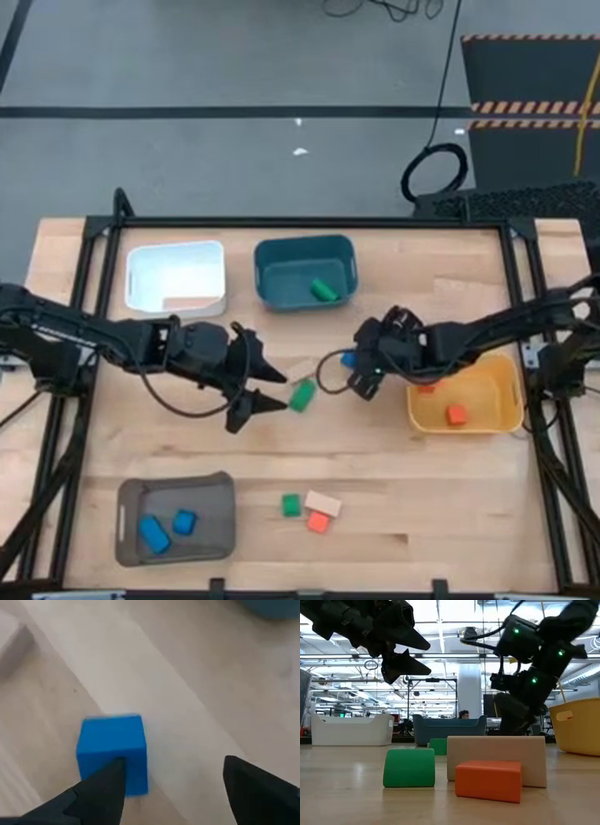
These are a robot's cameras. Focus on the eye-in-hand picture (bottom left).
Question: Along the viewing direction, how far away is the surface at (244, 786)?
Answer: 0.085 m

Question: Looking at this photo, what's the depth of the surface at (43, 780)?
Answer: 0.119 m

Question: Does the surface at (146, 819) sit beyond the 0.2 m mark from the camera?
Answer: no

Question: If I'm looking through this camera, how far away is the surface at (286, 694)?
Answer: 0.144 m

Question: Say how far the surface at (43, 780) is from the surface at (286, 694).
Answer: 0.138 m

